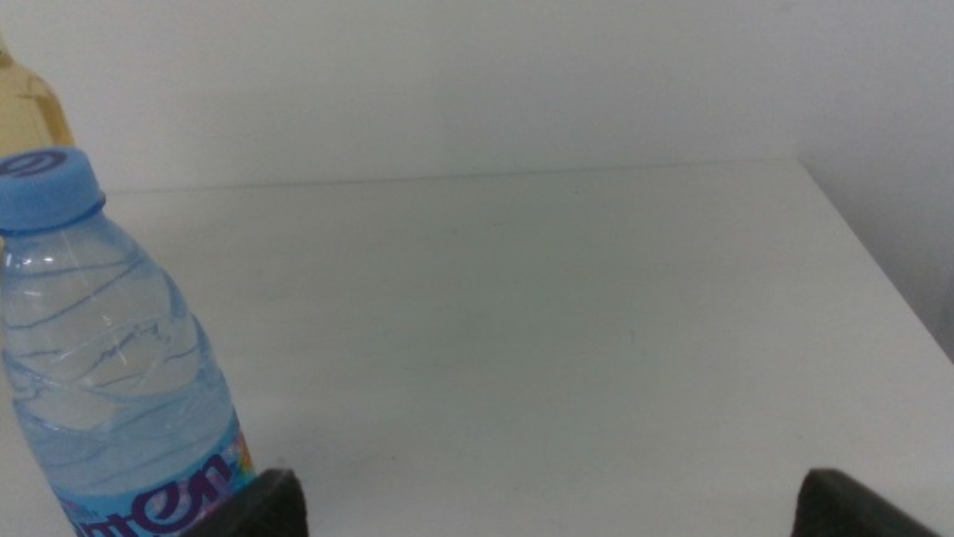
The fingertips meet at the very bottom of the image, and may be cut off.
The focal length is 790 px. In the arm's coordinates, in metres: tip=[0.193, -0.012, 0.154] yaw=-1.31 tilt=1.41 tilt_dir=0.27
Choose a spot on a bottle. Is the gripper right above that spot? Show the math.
Bottle: at (125, 412)
Going straight down, the gripper lands: below the picture
Error right in the picture: about -0.130 m
Error up in the picture: about 0.114 m
Picture right, in the arm's axes = (cos(yaw), sin(yaw)) = (cos(-1.31), sin(-1.31)) = (0.258, -0.966)
Picture up, in the arm's axes = (-sin(yaw), cos(yaw)) = (0.966, 0.258)
Move = error right * picture right + error up * picture up = -0.130 * (0.258, -0.966) + 0.114 * (0.966, 0.258) = (0.077, 0.155) m
Goal = tip + move = (0.193, -0.012) + (0.077, 0.155) = (0.270, 0.143) m
Length of the move = sqrt(0.077^2 + 0.155^2) = 0.173 m
Lined up (within 0.02 m)? 0.173 >= 0.02, so no
